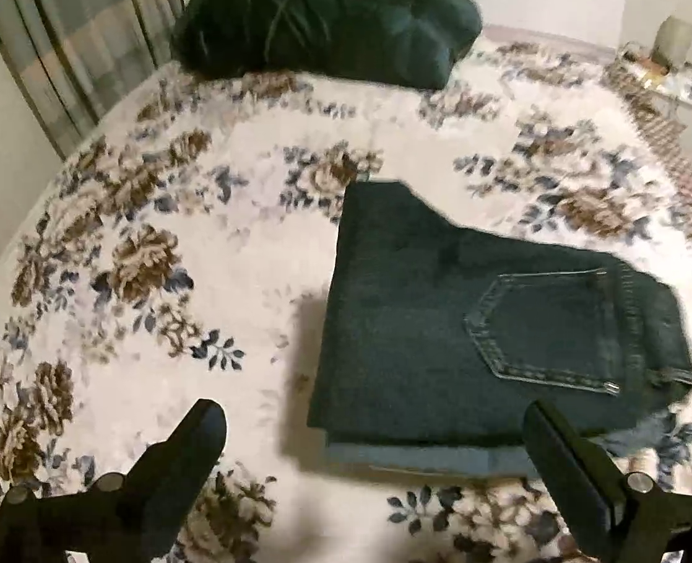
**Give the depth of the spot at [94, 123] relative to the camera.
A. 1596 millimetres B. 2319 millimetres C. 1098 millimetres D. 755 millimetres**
C.

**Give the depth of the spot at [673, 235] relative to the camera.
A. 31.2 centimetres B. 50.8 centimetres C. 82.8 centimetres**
B.

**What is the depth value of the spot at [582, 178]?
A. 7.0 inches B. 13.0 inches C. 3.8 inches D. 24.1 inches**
D.

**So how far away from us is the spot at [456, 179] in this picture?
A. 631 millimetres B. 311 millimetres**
A.

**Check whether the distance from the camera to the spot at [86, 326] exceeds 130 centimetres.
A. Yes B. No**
B.

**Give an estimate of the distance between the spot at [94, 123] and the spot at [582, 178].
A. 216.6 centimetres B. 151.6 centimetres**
B.

